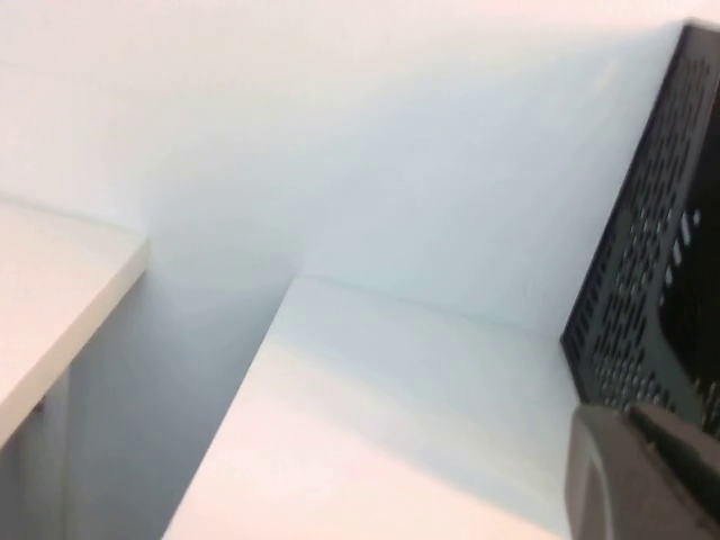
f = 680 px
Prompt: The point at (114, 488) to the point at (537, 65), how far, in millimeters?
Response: ~606 millimeters.

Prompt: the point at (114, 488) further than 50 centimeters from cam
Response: Yes.

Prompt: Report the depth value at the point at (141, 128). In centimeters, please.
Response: ~57.2 centimeters.

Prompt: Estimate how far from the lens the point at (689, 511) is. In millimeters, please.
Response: ~77 millimeters.

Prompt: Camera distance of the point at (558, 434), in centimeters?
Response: ~50.6 centimeters.

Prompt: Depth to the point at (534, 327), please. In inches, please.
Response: ~25.1 inches.

